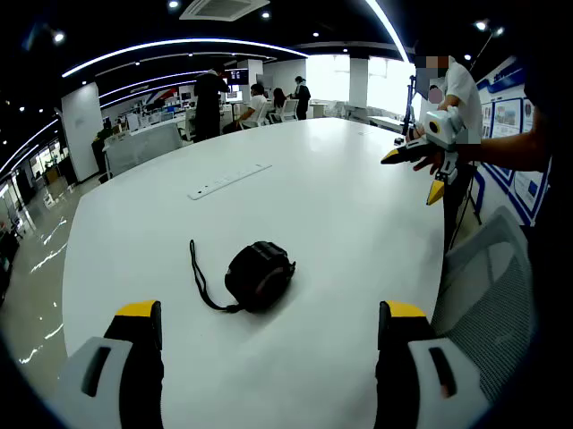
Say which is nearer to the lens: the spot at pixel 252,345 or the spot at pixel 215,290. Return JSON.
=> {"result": "spot at pixel 252,345"}
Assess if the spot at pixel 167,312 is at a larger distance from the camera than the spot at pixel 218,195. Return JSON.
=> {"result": false}
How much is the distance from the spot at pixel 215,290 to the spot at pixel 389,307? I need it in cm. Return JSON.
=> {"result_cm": 25.6}
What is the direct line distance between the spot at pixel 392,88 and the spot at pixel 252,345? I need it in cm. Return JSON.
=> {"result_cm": 582.5}
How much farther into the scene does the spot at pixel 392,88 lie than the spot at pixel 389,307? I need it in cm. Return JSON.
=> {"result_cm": 340.3}
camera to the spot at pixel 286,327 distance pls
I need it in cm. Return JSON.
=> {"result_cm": 22.7}
